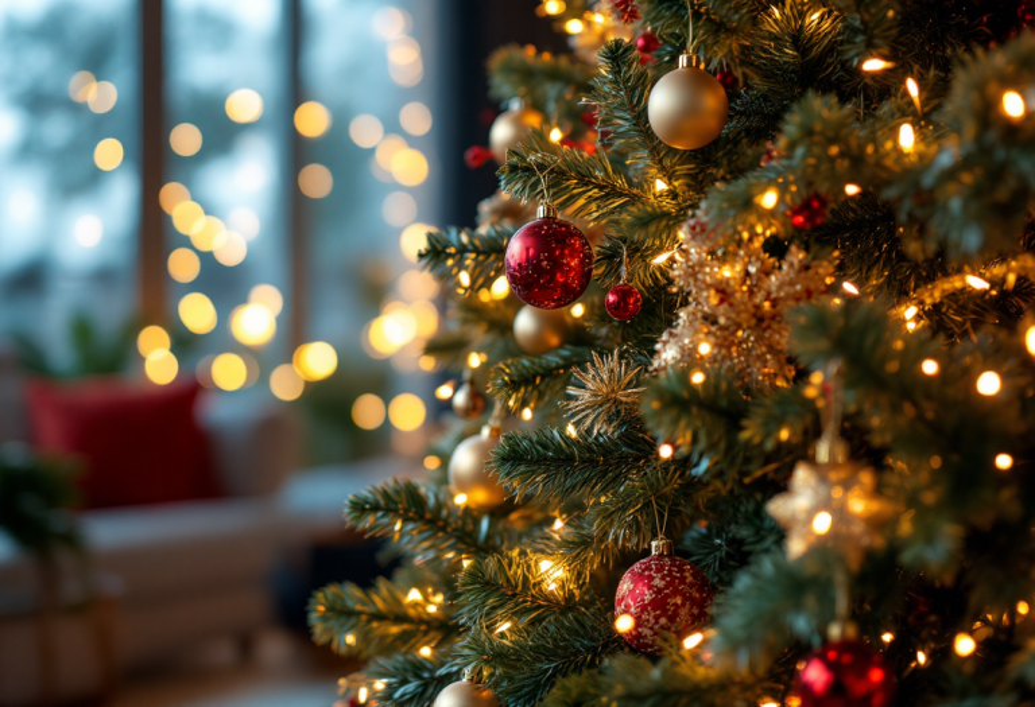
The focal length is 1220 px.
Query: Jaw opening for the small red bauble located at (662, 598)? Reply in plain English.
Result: Side to side, the width of the small red bauble located at (662, 598) is about 6.9 centimeters.
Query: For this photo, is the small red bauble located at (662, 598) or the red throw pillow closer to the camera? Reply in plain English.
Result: Between the small red bauble located at (662, 598) and the red throw pillow, the one closer to the camera is the small red bauble.
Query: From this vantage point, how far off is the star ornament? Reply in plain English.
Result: The star ornament sits 77.4 centimeters from the camera.
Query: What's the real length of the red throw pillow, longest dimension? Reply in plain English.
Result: The real-world length of the red throw pillow comes to approximately 42.5 centimeters.
